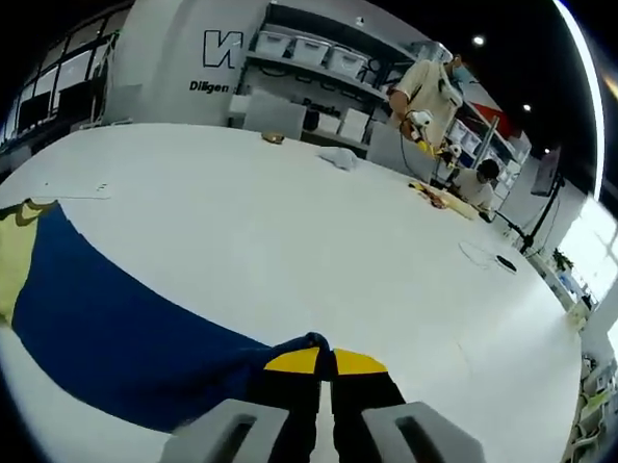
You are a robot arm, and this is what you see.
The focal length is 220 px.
Find how much deeper pixel (336, 231) is than pixel (367, 339) in this image. I need it in centimetres.
Answer: 14.0 cm
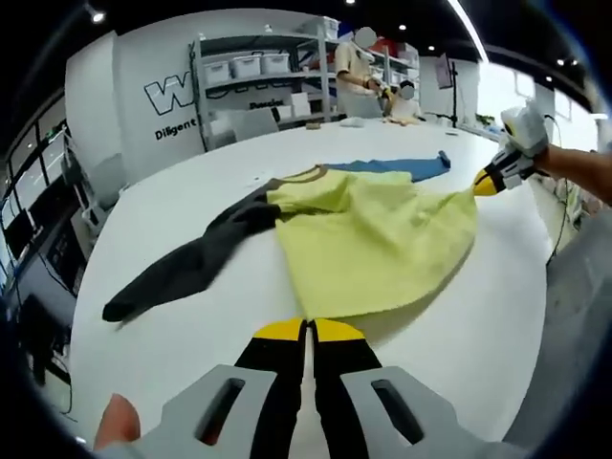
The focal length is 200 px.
Find how much deeper pixel (384, 77) is than pixel (202, 170) in this image. I need it in centimetres.
Answer: 204.6 cm
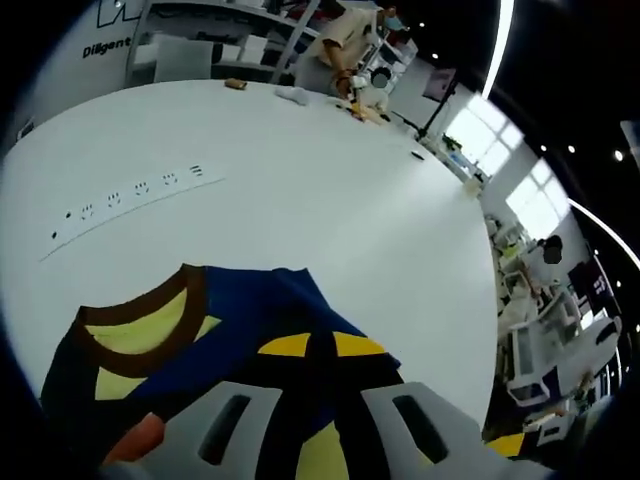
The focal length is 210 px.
Find how much deeper pixel (422, 217) is than pixel (297, 279) in this image. I need it in centimetres.
Answer: 26.1 cm
